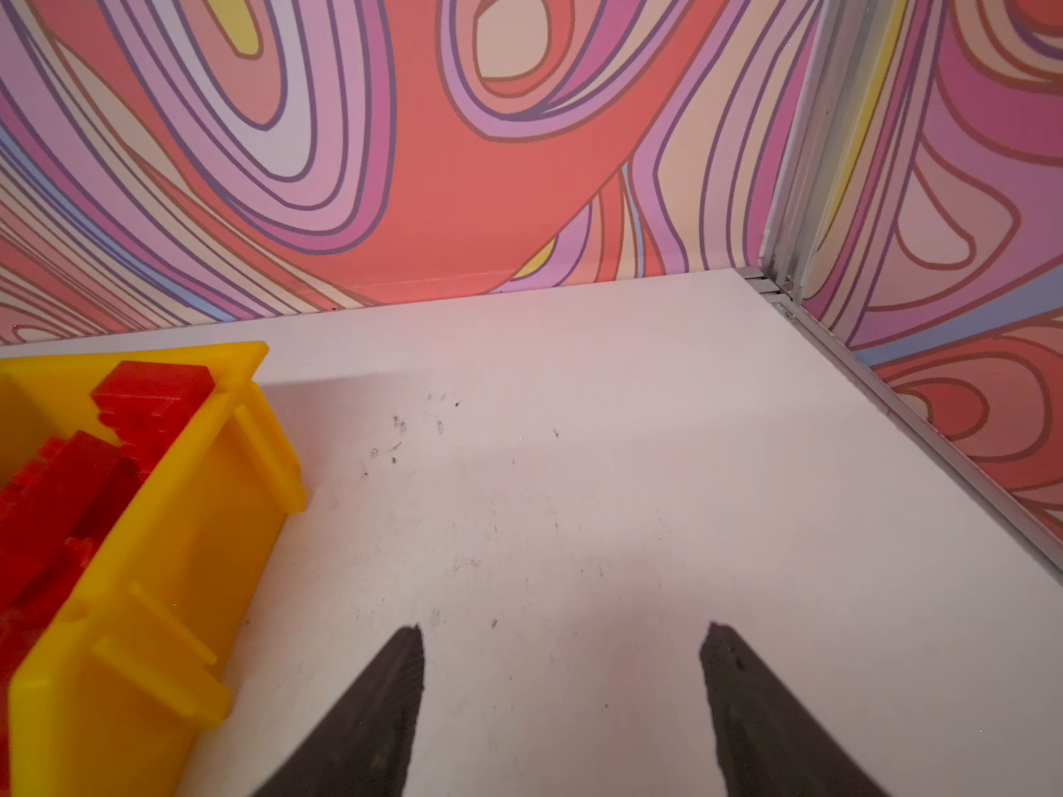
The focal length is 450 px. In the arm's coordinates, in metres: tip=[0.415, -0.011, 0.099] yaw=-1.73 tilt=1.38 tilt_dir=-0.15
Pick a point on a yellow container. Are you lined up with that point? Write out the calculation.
Yellow container: at (115, 695)
Spot straight below the gripper: (564, 787)
Gap right in the image: about -0.122 m
Gap up in the image: about 0.008 m
Image right, in the arm's axes = (cos(yaw), sin(yaw)) = (cos(-1.73), sin(-1.73)) = (-0.159, -0.987)
Image up, in the arm's axes = (-sin(yaw), cos(yaw)) = (0.987, -0.159)
Move = gap right * image right + gap up * image up = -0.122 * (-0.159, -0.987) + 0.008 * (0.987, -0.159) = (0.027, 0.119) m
Target = tip + move = (0.415, -0.011) + (0.027, 0.119) = (0.442, 0.108) m
Distance to move = sqrt(0.027^2 + 0.119^2) = 0.122 m
Lined up (within 0.02 m)? 0.122 >= 0.02, so no
